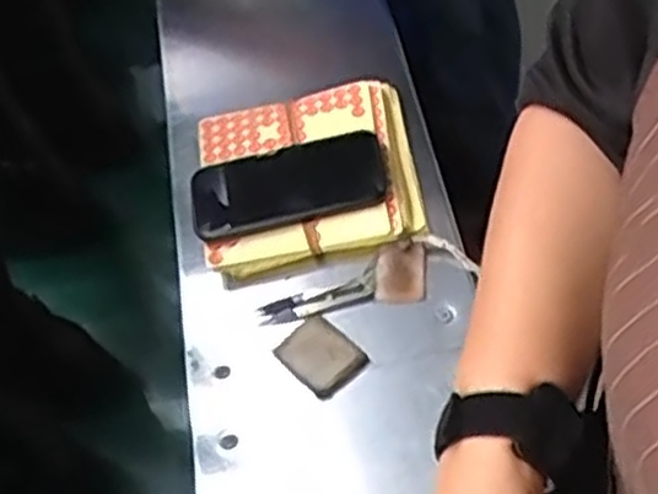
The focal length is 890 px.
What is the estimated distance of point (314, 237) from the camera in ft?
2.48

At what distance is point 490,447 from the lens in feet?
1.18

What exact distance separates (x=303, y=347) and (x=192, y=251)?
0.480ft

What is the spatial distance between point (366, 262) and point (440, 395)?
139mm

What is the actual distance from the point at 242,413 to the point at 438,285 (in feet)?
0.62

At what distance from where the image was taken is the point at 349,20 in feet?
3.92

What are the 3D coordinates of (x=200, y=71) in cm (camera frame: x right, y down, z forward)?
(-14.7, -20.1, 104.7)

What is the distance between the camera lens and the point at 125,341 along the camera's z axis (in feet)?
3.37

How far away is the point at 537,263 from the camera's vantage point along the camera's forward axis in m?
0.39

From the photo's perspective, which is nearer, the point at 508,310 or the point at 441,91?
the point at 508,310

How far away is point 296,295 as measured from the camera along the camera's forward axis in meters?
0.75

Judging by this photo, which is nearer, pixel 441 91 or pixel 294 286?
pixel 294 286

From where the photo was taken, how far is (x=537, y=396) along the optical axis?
1.220 ft

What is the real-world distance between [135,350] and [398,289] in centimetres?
43.2

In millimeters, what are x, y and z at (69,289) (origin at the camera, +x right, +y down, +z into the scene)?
(-260, 43, 919)

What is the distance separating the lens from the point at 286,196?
2.542 feet

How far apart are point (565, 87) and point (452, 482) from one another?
0.19m

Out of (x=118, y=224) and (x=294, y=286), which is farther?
(x=118, y=224)

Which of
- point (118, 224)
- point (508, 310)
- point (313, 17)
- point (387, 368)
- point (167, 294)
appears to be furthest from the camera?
point (313, 17)

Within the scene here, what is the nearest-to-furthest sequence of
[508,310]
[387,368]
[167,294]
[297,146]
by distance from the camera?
[508,310] < [387,368] < [297,146] < [167,294]

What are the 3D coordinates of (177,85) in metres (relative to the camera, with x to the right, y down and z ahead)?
(-0.170, -0.182, 1.027)

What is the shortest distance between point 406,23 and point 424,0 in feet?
0.12

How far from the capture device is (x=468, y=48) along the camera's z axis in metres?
1.26
